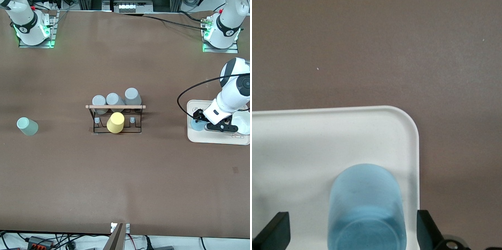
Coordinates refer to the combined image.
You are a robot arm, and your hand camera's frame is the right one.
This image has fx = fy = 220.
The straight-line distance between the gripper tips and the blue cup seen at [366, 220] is 29 millimetres.
